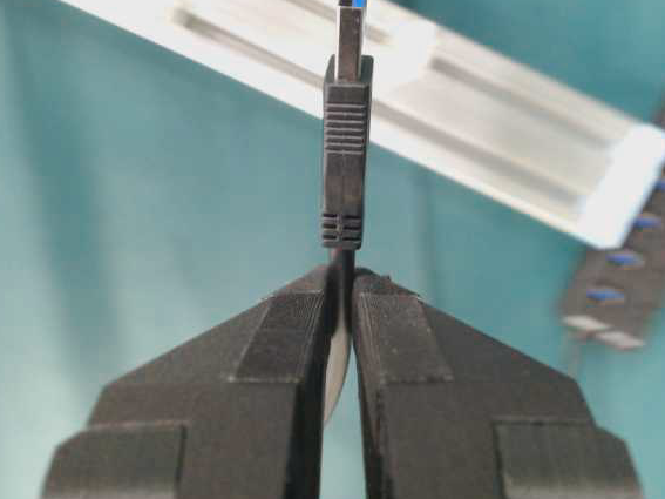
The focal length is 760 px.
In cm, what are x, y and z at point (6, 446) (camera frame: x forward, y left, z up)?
(42.7, 18.3, -11.1)

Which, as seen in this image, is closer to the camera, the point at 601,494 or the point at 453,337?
the point at 601,494

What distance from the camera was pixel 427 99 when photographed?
37.2 cm

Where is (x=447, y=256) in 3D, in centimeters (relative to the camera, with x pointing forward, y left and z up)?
(40.8, -6.2, -0.4)

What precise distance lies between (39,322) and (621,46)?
1.099 ft

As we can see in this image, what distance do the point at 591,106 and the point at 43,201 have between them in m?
0.280

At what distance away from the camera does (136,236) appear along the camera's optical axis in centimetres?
40.0

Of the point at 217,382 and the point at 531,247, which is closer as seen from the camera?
the point at 217,382

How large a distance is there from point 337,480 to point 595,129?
0.236 meters

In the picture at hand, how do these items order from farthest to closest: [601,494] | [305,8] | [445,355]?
1. [305,8]
2. [445,355]
3. [601,494]

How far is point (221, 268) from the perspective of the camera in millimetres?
406

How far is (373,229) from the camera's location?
40.3 centimetres

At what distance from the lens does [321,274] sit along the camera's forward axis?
0.485 ft

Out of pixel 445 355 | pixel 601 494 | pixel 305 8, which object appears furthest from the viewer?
pixel 305 8

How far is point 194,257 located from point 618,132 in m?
0.224

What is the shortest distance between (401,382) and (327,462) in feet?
1.145

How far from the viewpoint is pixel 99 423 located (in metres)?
0.082

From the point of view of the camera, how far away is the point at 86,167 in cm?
39.1

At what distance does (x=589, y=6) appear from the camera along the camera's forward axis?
1.247ft

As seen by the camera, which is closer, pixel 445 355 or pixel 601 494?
pixel 601 494

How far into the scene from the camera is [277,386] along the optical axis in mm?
94

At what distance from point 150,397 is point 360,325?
4.7 centimetres

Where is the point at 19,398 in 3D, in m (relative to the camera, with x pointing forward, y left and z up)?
(0.420, 0.173, -0.082)
